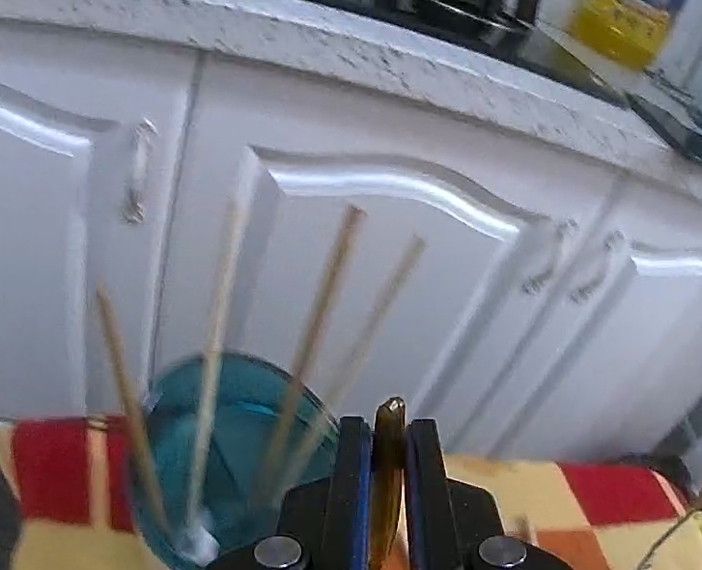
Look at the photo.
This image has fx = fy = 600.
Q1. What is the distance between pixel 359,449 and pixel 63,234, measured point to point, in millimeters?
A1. My estimate is 553 millimeters.

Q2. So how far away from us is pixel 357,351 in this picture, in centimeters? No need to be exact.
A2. It's about 72 centimeters away.

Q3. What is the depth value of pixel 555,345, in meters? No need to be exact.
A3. Estimated at 0.77 meters.

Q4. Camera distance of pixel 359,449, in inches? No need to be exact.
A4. It's roughly 4 inches from the lens.

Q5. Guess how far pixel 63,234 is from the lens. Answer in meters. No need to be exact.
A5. It's roughly 0.57 meters from the lens.

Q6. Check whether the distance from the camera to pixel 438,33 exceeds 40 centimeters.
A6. yep

